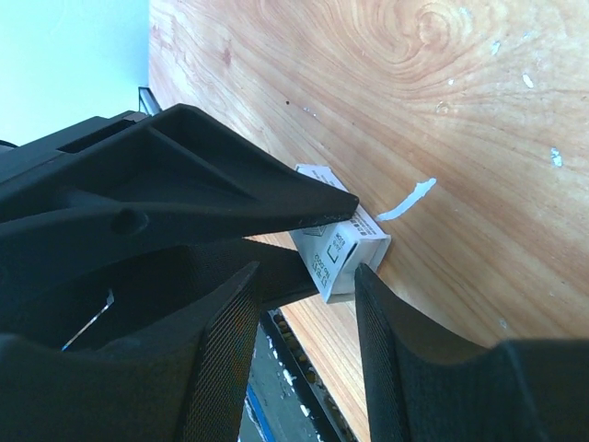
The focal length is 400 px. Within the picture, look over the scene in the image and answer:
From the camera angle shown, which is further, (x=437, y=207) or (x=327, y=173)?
(x=327, y=173)

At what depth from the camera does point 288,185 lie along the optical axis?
15.0 cm

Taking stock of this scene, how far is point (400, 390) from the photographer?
0.060 metres

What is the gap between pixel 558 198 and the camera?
90 millimetres

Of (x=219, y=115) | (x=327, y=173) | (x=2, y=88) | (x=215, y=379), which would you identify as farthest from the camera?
(x=2, y=88)

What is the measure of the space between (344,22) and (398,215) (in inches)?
3.32

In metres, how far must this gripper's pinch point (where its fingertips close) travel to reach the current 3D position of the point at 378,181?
0.043

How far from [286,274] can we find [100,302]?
71 millimetres

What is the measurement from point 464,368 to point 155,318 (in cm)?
12.9

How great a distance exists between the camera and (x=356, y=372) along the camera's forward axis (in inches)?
6.81

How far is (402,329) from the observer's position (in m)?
0.084

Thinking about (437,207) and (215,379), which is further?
(437,207)

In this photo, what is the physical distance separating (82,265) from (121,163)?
3.9 centimetres

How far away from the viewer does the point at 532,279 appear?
9.8 cm

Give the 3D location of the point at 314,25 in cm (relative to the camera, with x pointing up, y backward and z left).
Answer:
(9.1, -18.3, -0.9)

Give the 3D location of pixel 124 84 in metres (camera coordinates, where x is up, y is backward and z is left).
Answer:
(0.220, -0.654, 0.271)

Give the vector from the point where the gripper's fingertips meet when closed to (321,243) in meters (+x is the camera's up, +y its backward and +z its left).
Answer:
(0.010, -0.011, -0.006)

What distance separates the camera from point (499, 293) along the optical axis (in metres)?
0.107

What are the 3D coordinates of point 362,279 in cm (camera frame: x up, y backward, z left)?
(-1.8, -12.2, -2.1)

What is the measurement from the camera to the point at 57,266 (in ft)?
0.343

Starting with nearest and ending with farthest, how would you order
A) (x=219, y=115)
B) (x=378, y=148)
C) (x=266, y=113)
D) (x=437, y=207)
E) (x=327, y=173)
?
(x=437, y=207), (x=378, y=148), (x=327, y=173), (x=266, y=113), (x=219, y=115)

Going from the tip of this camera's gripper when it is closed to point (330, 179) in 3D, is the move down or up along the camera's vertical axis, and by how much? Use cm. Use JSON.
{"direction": "up", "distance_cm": 3.7}

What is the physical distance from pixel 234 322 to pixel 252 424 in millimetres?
226

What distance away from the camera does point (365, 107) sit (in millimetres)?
154

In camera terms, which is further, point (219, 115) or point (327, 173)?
point (219, 115)

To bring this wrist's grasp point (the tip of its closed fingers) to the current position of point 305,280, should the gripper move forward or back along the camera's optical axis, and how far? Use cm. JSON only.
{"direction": "forward", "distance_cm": 2.1}
